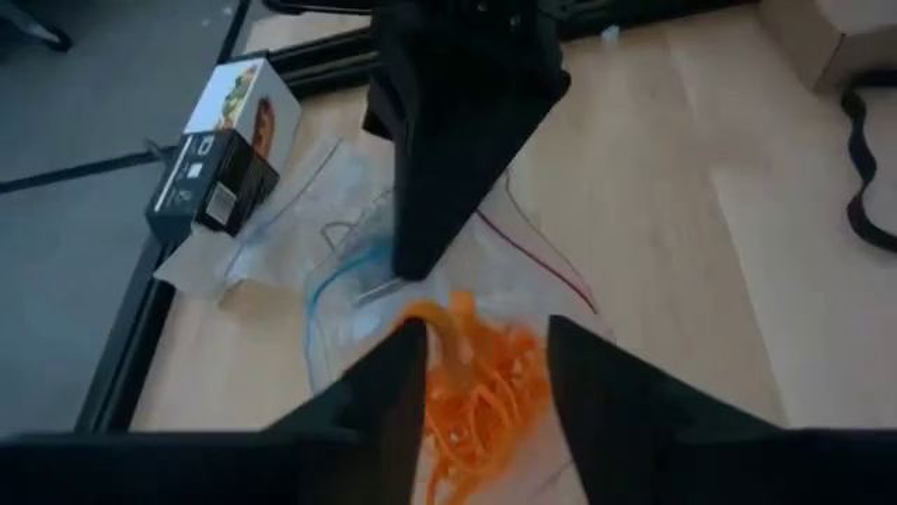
For the fingers to line up with the cardboard box at (833, 34), the hand should shift 24.9 centimeters to the right.
Along the tool axis, the cardboard box at (833, 34) sits beyond the tool tip by 24.4 centimeters.
In gripper coordinates, the vertical delta from the gripper's pointing axis to the cardboard box at (833, 34) is 9.3 centimeters up.
